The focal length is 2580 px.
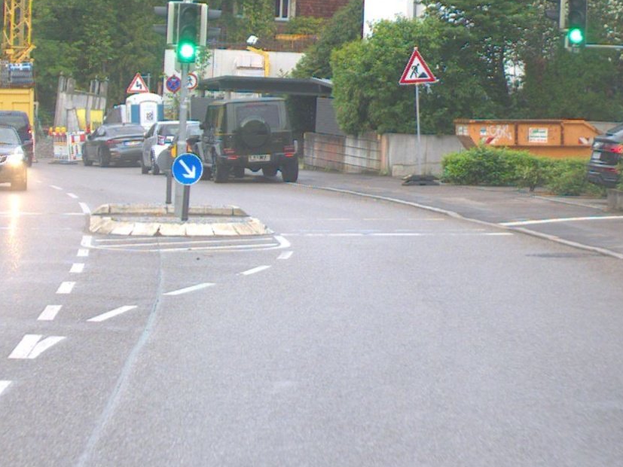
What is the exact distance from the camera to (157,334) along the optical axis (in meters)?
17.9

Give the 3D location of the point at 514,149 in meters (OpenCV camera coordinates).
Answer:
(4.41, -1.82, 56.12)

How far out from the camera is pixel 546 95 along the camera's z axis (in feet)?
218

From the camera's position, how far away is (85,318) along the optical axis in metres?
19.3

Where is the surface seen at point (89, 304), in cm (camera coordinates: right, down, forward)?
(-179, 57, 2086)

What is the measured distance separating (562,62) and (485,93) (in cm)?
249

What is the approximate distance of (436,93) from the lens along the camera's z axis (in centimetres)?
6375

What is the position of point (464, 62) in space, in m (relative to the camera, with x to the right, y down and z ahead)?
(3.81, -4.21, 64.22)

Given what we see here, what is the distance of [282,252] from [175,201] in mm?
11790

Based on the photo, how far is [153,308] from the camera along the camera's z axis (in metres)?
20.3

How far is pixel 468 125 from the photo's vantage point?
64406mm

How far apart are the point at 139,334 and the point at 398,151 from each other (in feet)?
156

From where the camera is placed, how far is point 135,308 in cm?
2025

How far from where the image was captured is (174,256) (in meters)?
28.1

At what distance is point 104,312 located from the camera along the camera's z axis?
1996 cm
